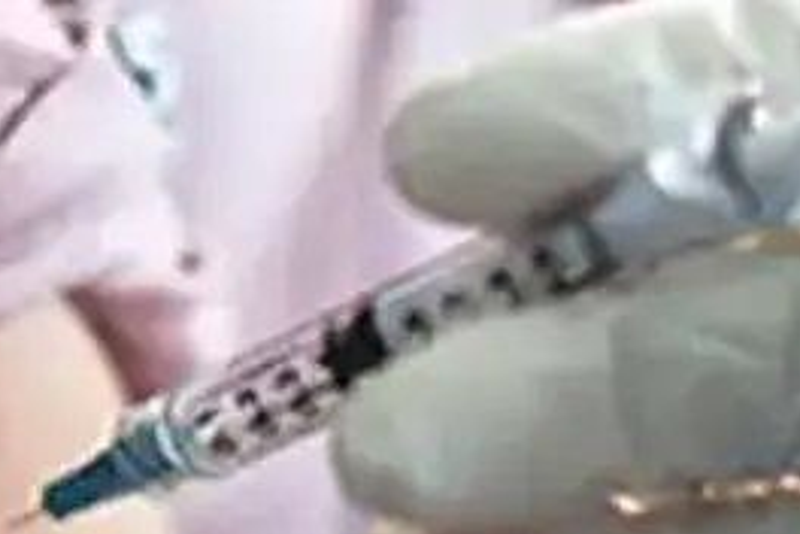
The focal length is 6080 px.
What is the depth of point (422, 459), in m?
0.63
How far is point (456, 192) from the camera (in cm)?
63.0
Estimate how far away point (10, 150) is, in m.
0.63
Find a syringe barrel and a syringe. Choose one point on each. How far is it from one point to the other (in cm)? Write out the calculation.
Syringe barrel: pixel (368, 344), depth: about 64.1 cm
Syringe: pixel (483, 277), depth: about 63.9 cm
Difference in the image plane: about 1.4 cm
Depth difference = 64.1 - 63.9 = 0.2 cm
Distance = sqrt(difference in the image plane^2 + depth difference^2) = sqrt(1.4^2 + 0.2^2) = 1.4 cm
